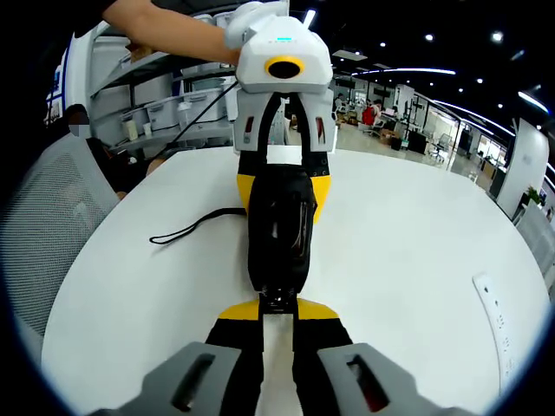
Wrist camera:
Query: From the camera's point of view, which is nearer: the spot at x=348, y=204 or the spot at x=380, y=228? Use a full sentence.
Result: Checking the spot at x=348, y=204 against the spot at x=380, y=228, the one with less depth is the spot at x=380, y=228.
Query: Distance from the spot at x=336, y=202 to the spot at x=414, y=326? A rough figure will do. Use a full sentence.
Result: The distance from the spot at x=414, y=326 to the spot at x=336, y=202 is 20 centimeters.
Query: What's the camera depth reading for the spot at x=414, y=326? A rough figure will do. Use a full sentence.
Result: The distance from the camera to the spot at x=414, y=326 is 11 centimeters.
Query: Say how far the spot at x=348, y=204 is from the spot at x=217, y=311. A rough figure will do. Use a full sentence.
Result: A straight line from the spot at x=348, y=204 to the spot at x=217, y=311 would be 22 centimeters long.
